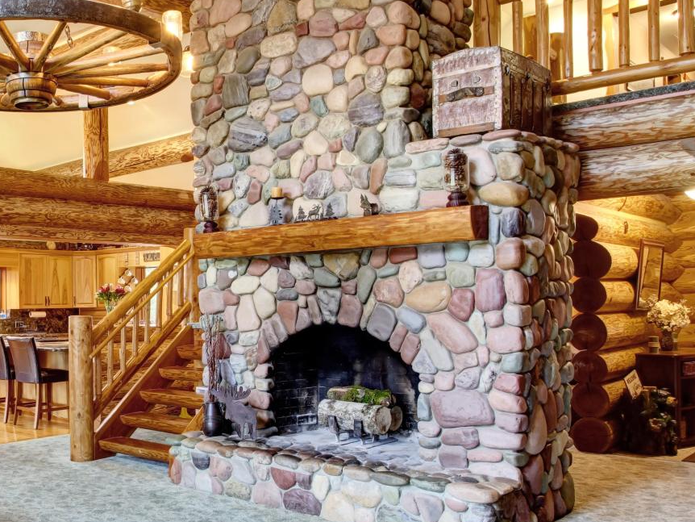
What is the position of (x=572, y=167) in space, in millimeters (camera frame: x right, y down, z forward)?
(1467, -611, 4952)

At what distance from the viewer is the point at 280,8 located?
531 cm

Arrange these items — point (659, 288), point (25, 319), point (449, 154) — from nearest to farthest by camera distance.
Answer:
point (449, 154) → point (659, 288) → point (25, 319)

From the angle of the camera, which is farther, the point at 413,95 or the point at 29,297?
the point at 29,297

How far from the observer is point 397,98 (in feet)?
15.4

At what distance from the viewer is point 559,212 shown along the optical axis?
15.7 ft

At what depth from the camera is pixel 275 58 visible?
5.34 meters

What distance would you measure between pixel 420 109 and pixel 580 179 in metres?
1.22

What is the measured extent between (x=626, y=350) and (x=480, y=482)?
139 inches

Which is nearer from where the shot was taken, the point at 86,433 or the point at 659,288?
the point at 86,433

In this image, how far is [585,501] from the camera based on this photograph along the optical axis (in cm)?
497

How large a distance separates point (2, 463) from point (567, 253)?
15.9 ft

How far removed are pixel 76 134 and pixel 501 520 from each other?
980 cm

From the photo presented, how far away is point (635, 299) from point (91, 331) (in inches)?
199

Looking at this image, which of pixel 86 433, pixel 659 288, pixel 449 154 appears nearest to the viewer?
pixel 449 154

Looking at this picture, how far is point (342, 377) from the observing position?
5.69 m

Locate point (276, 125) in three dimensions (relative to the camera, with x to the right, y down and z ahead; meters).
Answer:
(-0.50, -0.96, 5.33)

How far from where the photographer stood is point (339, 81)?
4990 millimetres

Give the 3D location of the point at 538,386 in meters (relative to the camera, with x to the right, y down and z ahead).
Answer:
(1.13, 0.74, 4.45)

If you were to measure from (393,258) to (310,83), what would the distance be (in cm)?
137

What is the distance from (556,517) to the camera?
4.59 metres

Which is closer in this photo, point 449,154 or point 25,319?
point 449,154

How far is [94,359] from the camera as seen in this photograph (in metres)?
6.56
